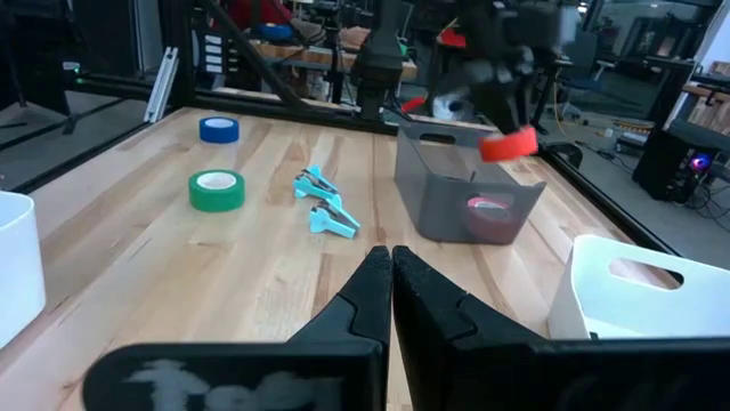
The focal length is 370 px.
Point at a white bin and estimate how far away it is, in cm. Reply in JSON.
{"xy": [21, 268], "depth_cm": 23.6}
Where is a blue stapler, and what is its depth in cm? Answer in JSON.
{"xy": [331, 218], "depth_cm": 41.1}
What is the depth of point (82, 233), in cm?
34.9
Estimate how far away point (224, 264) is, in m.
0.339
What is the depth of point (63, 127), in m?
2.598
